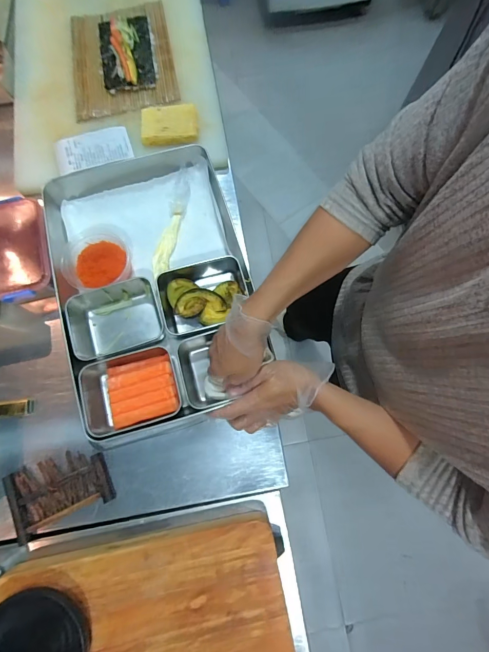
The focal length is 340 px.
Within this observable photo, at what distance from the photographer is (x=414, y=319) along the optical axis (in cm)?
33.0

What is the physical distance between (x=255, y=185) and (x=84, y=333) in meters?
1.280

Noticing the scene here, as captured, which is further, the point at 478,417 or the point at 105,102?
the point at 105,102

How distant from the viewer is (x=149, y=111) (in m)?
0.616

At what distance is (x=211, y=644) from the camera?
1.475 ft

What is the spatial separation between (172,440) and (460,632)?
1379mm

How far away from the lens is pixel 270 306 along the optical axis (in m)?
0.415

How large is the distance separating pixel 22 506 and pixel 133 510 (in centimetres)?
16.1

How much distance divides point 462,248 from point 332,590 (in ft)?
4.623

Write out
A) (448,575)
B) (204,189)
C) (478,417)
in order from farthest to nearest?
(448,575)
(204,189)
(478,417)

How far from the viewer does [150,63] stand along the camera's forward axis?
25.56 inches

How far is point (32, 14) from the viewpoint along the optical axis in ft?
2.260

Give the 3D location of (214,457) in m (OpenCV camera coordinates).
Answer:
(-0.047, 0.204, 0.541)

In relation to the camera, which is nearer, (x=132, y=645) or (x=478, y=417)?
(x=478, y=417)

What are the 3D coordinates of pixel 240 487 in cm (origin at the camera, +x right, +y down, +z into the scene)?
(-0.5, 24.3, 52.5)

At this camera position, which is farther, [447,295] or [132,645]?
[132,645]

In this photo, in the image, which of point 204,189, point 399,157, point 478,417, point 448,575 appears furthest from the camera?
point 448,575

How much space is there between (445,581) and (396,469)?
4.021ft

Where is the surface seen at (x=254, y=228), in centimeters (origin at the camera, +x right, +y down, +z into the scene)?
(4.8, -45.6, 152.8)

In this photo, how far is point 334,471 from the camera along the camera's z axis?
131.7cm

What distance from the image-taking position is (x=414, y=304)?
33.1 centimetres

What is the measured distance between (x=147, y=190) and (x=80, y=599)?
2.032 ft

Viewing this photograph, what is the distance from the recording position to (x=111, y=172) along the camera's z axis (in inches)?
22.80
